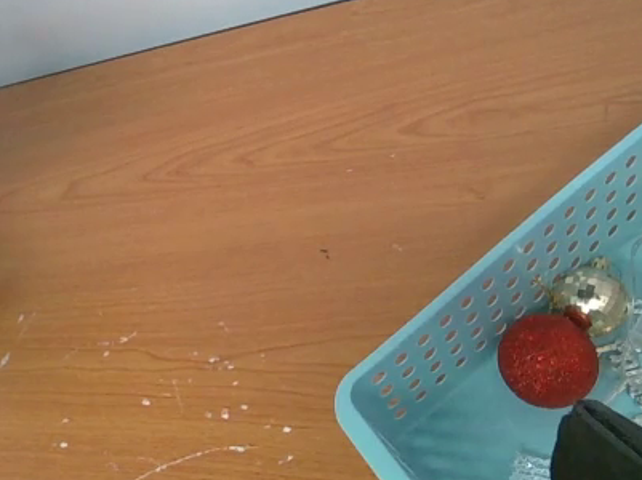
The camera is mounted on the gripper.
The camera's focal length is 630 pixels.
1. If the gripper's shell got scuffed by the red glitter ball located at <546, 354>, which side, left or right in the camera's view, would the scuff most likely be on?
right
2. Assuming grippers parked at each side edge of the image and the closer one picks things up, will the right gripper pick up the red glitter ball located at <546, 354>?
yes
3. To get the basket located at <429, 413> out of the picture by the longest sideways route, do I slide it left or right?
left
